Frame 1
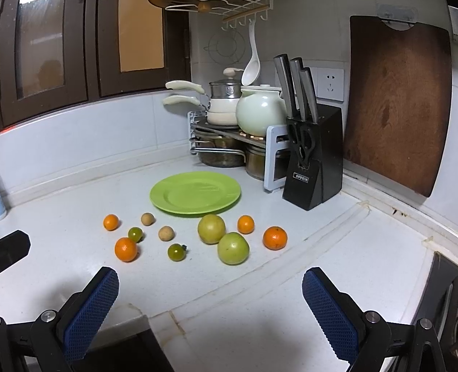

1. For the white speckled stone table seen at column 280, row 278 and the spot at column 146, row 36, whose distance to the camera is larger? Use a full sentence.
Seen from the camera, of the white speckled stone table seen at column 280, row 278 and the spot at column 146, row 36 the further one is the spot at column 146, row 36.
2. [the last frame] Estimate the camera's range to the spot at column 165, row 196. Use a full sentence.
Seen from the camera, the spot at column 165, row 196 lies at a depth of 52.4 cm.
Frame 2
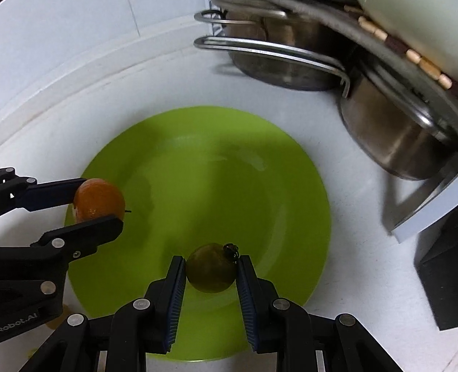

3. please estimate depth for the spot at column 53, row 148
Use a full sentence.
The range from the camera to the spot at column 53, row 148 is 23.5 cm.
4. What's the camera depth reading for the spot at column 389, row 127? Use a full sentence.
Looking through the camera, the spot at column 389, row 127 is about 16.3 cm away.
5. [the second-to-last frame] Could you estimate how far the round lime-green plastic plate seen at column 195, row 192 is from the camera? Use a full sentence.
The round lime-green plastic plate seen at column 195, row 192 appears at a camera distance of 55.8 cm.
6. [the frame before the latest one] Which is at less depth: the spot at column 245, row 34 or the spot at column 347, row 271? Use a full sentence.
Of the spot at column 347, row 271 and the spot at column 245, row 34, the one nearer the lens is the spot at column 347, row 271.
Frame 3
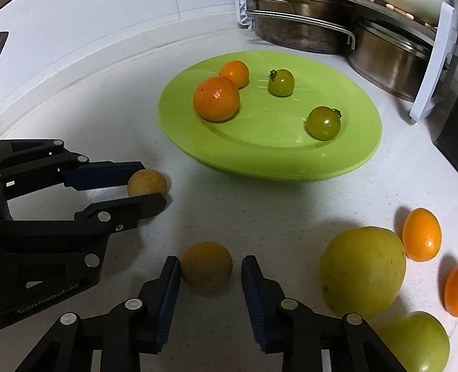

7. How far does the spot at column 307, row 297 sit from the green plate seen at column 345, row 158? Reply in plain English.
Straight-line distance, the green plate seen at column 345, row 158 to the spot at column 307, row 297: 9.9 cm.
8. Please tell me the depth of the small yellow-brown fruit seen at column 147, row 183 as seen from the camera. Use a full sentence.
The small yellow-brown fruit seen at column 147, row 183 has a depth from the camera of 13.9 cm.
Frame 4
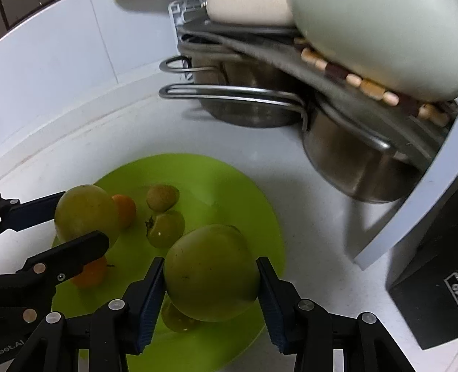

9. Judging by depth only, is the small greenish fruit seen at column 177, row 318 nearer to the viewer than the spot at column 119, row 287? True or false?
True
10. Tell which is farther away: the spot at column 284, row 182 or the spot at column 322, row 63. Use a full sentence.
Seen from the camera, of the spot at column 284, row 182 and the spot at column 322, row 63 the further one is the spot at column 284, row 182.
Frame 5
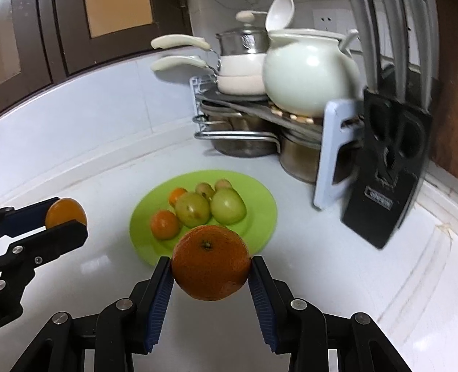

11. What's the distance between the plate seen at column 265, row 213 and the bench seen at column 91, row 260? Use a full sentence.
Taking depth into account, the plate seen at column 265, row 213 and the bench seen at column 91, row 260 are 27.0 cm apart.
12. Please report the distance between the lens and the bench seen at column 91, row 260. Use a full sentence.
The bench seen at column 91, row 260 appears at a camera distance of 27.6 cm.
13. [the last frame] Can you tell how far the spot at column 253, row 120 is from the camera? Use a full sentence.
Along the camera's viewing axis, the spot at column 253, row 120 is 42.5 cm out.
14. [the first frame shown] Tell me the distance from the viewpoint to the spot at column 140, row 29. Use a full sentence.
The depth at the spot at column 140, row 29 is 63.0 cm.
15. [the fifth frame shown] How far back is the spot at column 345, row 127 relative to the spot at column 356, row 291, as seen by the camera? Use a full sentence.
Compared with the spot at column 356, row 291, the spot at column 345, row 127 is farther from the lens by 5.3 cm.
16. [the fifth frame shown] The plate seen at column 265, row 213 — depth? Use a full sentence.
As far as I can tell, the plate seen at column 265, row 213 is 31.4 cm from the camera.
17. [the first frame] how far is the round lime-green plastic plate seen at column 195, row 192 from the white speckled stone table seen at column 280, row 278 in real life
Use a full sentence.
A string stretched from the white speckled stone table seen at column 280, row 278 to the round lime-green plastic plate seen at column 195, row 192 would measure 31.9 cm.
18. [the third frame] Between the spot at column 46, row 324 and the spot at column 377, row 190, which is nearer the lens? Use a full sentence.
Of the spot at column 377, row 190 and the spot at column 46, row 324, the camera is closer to the spot at column 46, row 324.
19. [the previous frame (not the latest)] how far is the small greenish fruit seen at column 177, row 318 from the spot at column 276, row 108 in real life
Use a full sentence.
The direct distance between the spot at column 276, row 108 and the small greenish fruit seen at column 177, row 318 works out to 24.7 cm.
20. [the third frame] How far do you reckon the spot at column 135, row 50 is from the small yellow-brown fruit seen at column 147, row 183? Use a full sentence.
Taking depth into account, the spot at column 135, row 50 and the small yellow-brown fruit seen at column 147, row 183 are 36.2 cm apart.
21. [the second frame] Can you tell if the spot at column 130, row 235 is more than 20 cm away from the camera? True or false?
False
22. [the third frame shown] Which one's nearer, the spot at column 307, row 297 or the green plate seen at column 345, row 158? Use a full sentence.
Of the spot at column 307, row 297 and the green plate seen at column 345, row 158, nearest the camera position is the spot at column 307, row 297.
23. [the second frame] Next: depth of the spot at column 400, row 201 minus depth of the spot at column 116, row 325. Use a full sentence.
Taking the spot at column 116, row 325 as the reference, the spot at column 400, row 201 is farther away by 11.9 cm.
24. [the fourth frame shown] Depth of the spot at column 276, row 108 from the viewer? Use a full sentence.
The distance from the camera to the spot at column 276, row 108 is 26.2 cm.
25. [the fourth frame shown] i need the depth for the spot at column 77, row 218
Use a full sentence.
The z-distance from the camera to the spot at column 77, row 218 is 11.3 cm.
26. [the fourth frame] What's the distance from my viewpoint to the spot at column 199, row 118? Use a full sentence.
Measured from the camera, the spot at column 199, row 118 is 31.6 cm away.
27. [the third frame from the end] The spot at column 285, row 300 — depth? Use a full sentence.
The spot at column 285, row 300 has a depth from the camera of 7.7 cm.
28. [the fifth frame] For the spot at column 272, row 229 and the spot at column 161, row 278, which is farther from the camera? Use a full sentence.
Between the spot at column 272, row 229 and the spot at column 161, row 278, the object deeper in the scene is the spot at column 272, row 229.
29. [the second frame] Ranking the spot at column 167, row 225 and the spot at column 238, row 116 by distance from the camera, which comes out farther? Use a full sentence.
In terms of distance to the camera, between the spot at column 167, row 225 and the spot at column 238, row 116 the larger belongs to the spot at column 238, row 116.
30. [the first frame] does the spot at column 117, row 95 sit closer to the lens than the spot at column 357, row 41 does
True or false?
False
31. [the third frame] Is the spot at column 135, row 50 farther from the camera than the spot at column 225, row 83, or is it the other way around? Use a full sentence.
Of the pair the spot at column 135, row 50 and the spot at column 225, row 83, the one farther out is the spot at column 135, row 50.
